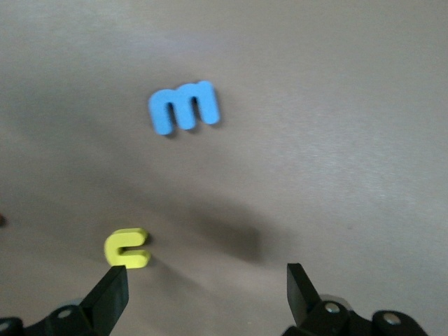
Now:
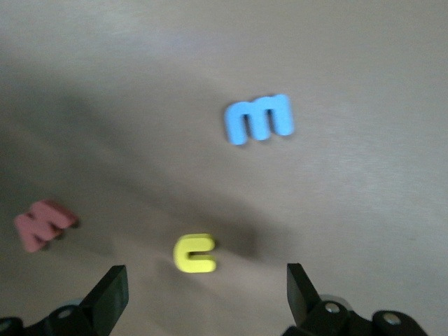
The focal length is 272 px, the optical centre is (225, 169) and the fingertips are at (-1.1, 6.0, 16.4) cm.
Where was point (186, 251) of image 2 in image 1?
[117, 246]
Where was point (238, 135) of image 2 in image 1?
[163, 124]
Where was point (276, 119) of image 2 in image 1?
[201, 107]
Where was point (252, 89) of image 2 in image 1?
[176, 77]
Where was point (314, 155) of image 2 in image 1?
[245, 144]
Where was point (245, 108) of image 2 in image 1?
[169, 96]
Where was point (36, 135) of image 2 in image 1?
out of view
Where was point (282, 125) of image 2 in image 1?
[208, 113]
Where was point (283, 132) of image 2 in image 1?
[210, 121]
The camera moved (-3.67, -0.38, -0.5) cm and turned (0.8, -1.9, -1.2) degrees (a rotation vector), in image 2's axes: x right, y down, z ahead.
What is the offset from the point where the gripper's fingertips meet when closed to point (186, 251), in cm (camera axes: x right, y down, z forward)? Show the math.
Match in image 1: (117, 246)
Lens distortion: small
Without the rotation = (117, 246) rotated by (-0.8, 1.9, 1.2) degrees = (125, 247)
Parallax in x = 125 - 186 = -61 px
Pixels from centre = 125 - 225 = -100 px
Depth = (focal length * move right - pixels from centre * move ahead) / parallax = (272 * (-3.67) - (-100) * (-0.5)) / (-61) = (-998.24 - 50) / (-61) = -1048.24 / (-61) = 17.2 cm
Right of the camera = (x - centre x) * depth / focal length = (186 - 225) * 17.2 / 272 = -2.5 cm
Down from the camera = (y - centre y) * depth / focal length = (251 - 169) * 17.2 / 272 = 5.2 cm
Offset = (right, down, depth) - fingertips = (-2.5, 5.2, 17.2) - (-1.1, 6.0, 16.4) = (-1.4, -0.8, 0.8) cm
Between the fingers? maybe
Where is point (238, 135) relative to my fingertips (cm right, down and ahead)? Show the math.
Match in image 1: (163, 124)
Lens distortion: small
Without the rotation = (163, 124) rotated by (-0.8, 1.9, 1.2) degrees = (173, 127)
Parallax in x = 173 - 238 = -65 px
Pixels from centre = 173 - 225 = -52 px
Depth = (focal length * move right - pixels from centre * move ahead) / parallax = (272 * (-3.67) - (-52) * (-0.5)) / (-65) = (-998.24 - 26) / (-65) = -1024.24 / (-65) = 15.8 cm
Right of the camera = (x - centre x) * depth / focal length = (238 - 225) * 15.8 / 272 = 0.8 cm
Down from the camera = (y - centre y) * depth / focal length = (135 - 169) * 15.8 / 272 = -2.0 cm
Offset = (right, down, depth) - fingertips = (0.8, -2.0, 15.8) - (-1.1, 6.0, 16.4) = (1.9, -8.0, -0.6) cm
Between the fingers? no
